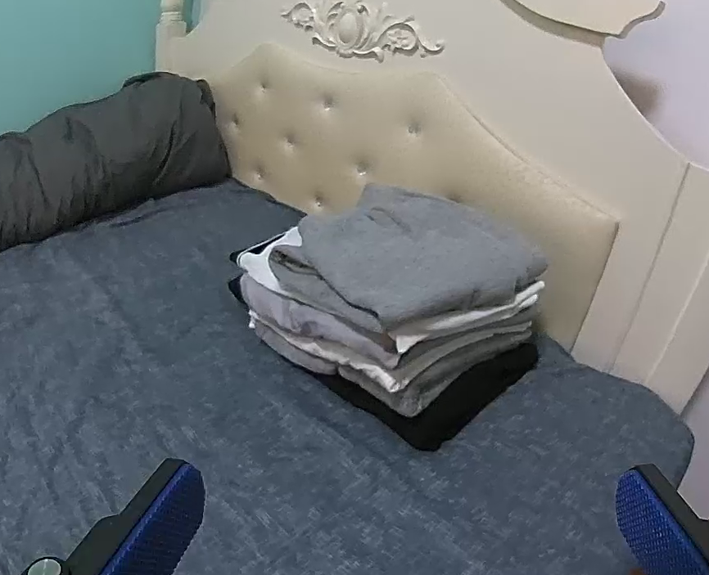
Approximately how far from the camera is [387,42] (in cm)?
75.9

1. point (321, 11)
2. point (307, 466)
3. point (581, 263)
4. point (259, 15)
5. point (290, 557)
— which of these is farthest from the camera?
point (259, 15)

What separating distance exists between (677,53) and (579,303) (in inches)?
15.97

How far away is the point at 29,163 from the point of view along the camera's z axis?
0.87m

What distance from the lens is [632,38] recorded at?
57.7 centimetres

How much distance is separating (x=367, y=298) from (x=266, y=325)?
0.853 feet

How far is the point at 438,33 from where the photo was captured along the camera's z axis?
0.69 m

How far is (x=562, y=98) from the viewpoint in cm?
60.4

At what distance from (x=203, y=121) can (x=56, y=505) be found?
2.785 ft

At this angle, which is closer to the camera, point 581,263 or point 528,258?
point 528,258

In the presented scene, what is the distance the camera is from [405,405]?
524 mm

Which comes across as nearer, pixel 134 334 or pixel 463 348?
pixel 463 348

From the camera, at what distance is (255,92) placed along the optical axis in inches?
39.43

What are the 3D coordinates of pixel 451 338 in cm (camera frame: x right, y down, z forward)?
(10.4, 5.5, 52.8)

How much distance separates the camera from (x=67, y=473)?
0.48 m

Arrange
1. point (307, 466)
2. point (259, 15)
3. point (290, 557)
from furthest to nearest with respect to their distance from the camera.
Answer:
point (259, 15)
point (307, 466)
point (290, 557)

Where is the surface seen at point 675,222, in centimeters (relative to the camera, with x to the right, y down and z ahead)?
(41.7, -8.9, 55.2)

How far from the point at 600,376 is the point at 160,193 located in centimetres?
95.1

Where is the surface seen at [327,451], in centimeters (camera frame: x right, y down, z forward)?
(-3.4, 18.4, 54.2)

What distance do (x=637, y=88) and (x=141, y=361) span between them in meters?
0.81

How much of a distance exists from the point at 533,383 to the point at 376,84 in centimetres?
54.1

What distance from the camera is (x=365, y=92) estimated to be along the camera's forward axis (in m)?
0.81
